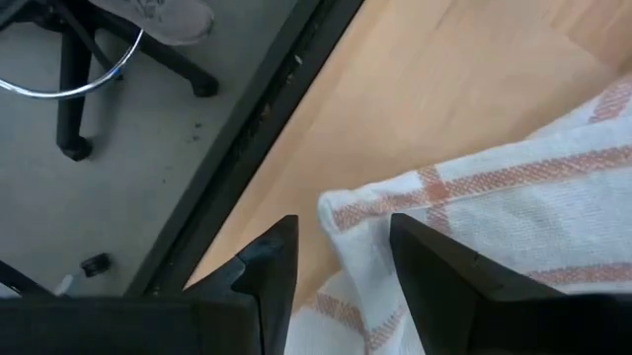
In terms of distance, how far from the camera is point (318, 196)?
120 millimetres

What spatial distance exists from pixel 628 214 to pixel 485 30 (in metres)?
0.07

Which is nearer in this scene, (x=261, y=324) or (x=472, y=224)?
(x=261, y=324)

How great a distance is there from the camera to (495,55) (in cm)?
10.7

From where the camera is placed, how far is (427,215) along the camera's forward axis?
10.4cm

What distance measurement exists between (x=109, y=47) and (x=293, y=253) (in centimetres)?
86.8

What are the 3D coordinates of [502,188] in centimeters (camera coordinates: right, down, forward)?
(5.8, 0.3, 9.8)

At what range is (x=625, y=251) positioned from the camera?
0.09 m

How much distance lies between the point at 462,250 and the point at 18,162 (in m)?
1.13

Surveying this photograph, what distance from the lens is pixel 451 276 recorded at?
68 mm

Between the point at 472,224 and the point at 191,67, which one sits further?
the point at 191,67

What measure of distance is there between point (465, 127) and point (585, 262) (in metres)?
0.06

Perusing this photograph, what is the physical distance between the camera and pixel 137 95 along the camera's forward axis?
0.80 m

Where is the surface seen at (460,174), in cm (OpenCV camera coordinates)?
(4.7, -0.1, 10.2)

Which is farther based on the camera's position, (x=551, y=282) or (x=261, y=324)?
(x=551, y=282)

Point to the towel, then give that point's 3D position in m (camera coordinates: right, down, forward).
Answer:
(396, 206), at (0.027, 0.010, 0.106)

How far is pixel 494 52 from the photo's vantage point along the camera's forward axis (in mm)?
107

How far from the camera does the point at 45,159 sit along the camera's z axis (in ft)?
2.76
